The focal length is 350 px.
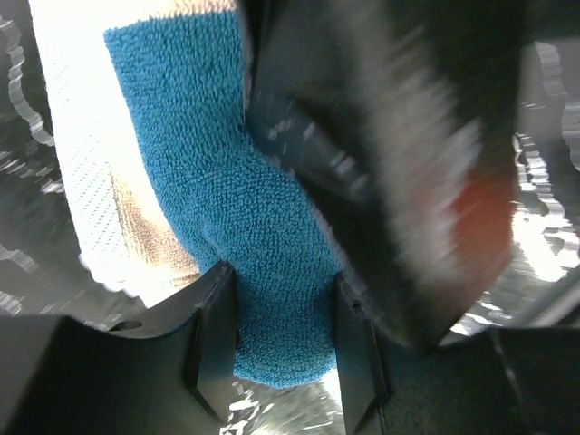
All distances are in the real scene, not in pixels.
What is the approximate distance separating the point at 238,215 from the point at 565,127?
18.7cm

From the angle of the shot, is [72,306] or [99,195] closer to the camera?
[99,195]

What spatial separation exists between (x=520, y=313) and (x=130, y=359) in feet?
0.80

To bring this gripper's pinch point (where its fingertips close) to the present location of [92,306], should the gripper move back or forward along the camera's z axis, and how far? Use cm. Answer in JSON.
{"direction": "forward", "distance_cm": 2.9}

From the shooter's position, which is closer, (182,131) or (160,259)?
(182,131)

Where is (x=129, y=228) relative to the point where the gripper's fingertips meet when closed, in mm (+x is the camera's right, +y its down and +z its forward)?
(-70, -16, 7)

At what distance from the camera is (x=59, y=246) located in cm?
16.8

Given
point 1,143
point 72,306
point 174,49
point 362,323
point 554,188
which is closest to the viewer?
point 362,323

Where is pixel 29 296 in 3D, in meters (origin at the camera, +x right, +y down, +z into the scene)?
(-0.129, 0.037, 0.172)

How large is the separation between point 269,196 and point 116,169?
77mm

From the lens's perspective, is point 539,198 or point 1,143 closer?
point 1,143

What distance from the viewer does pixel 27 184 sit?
0.520 ft

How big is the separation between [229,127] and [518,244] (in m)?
0.18

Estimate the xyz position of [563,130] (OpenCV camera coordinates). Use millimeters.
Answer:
(148, -49, 190)

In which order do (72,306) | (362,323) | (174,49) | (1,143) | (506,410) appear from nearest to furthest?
(506,410) → (362,323) → (174,49) → (1,143) → (72,306)

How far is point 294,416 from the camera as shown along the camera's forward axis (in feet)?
0.70

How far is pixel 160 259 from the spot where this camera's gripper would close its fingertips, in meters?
0.06

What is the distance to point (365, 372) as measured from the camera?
67 mm

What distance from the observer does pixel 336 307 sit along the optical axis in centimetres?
10.8

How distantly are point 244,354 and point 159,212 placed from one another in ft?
0.23

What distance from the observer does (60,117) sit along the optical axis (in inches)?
5.86

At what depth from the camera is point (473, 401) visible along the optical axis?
35 mm

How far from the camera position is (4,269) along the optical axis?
0.547 ft

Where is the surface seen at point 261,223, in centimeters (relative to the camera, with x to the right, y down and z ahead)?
(-1.0, 0.1, 12.3)

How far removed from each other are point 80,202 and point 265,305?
0.09 metres

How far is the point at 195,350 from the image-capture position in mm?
65

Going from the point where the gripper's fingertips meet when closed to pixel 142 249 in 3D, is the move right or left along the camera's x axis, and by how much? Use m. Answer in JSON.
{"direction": "left", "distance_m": 0.065}
